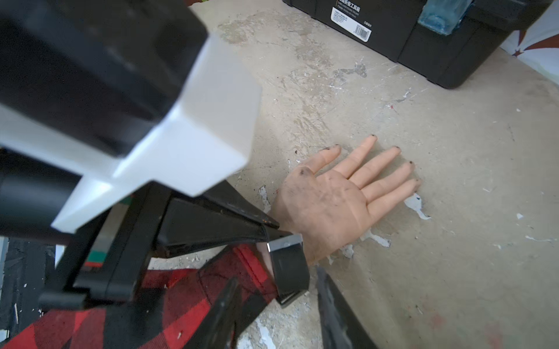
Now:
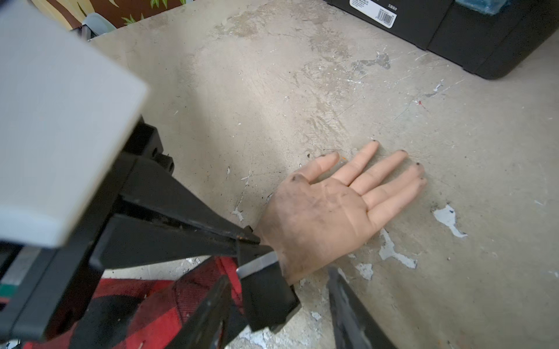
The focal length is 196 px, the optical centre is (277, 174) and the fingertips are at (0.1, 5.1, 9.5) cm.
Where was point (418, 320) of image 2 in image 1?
[391, 289]
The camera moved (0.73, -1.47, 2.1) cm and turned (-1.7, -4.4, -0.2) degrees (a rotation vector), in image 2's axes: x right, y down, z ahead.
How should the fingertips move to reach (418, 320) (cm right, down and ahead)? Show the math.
In image 1: (391, 289)
Lens distortion: small
Corrected for the turn = (391, 289) rotated by (1.7, 4.4, 0.2) degrees = (409, 287)
Disparity in y = 287 - 320 = -33 px
Pixels from centre = 287 - 174 = 113 px
Depth = (focal length * move down - pixels from centre * move ahead) / disparity = (196 * (-1.47) - 113 * 2.1) / (-33) = (-288.12 - 237.3) / (-33) = -525.42 / (-33) = 15.9 cm
Right of the camera: about 11.4 cm
Down from the camera: about 11.1 cm
From the fingertips = (right, down, depth) - fingertips = (11.4, 11.1, 15.9) - (0.1, 5.1, 9.5) = (11.3, 6.0, 6.4) cm
Between the fingers? no
